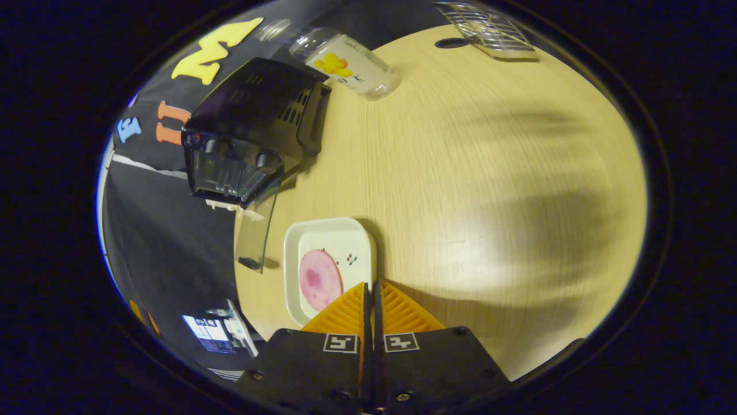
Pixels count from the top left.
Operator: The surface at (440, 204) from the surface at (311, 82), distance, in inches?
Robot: Around 13.6 inches.
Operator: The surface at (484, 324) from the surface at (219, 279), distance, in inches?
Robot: Around 54.4 inches.
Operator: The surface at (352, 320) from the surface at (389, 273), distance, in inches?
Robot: Around 2.4 inches.
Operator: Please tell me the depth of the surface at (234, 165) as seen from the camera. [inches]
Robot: Roughly 16.2 inches.
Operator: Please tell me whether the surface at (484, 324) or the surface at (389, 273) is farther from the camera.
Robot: The surface at (389, 273) is further away.
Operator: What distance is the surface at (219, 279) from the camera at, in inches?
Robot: That's 33.1 inches.
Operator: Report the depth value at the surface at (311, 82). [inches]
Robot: That's 10.0 inches.
